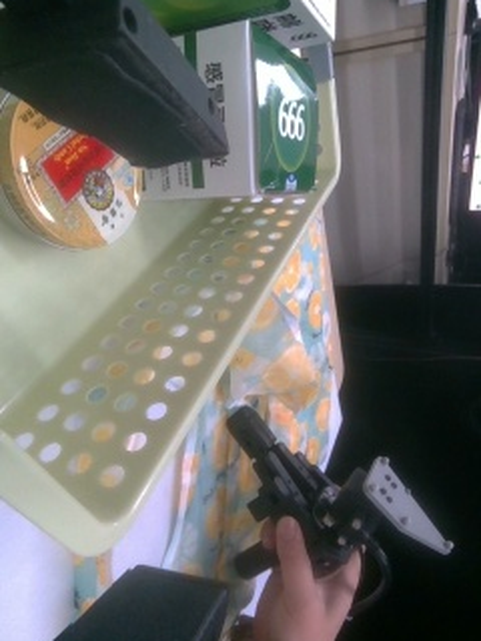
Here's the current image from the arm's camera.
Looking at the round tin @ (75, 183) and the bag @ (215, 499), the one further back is the bag.
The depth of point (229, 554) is thirty-eight centimetres.
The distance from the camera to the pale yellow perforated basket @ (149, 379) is nineteen centimetres.
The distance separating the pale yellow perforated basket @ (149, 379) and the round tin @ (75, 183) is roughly nine centimetres.
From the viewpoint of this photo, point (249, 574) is thirty-six centimetres away.
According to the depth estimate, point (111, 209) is twenty centimetres from the camera.
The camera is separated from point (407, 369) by one hundred thirty-nine centimetres.
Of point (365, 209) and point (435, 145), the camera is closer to point (435, 145).
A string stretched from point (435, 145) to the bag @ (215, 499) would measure one hundred four centimetres.
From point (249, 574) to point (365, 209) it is one hundred fifty-one centimetres.
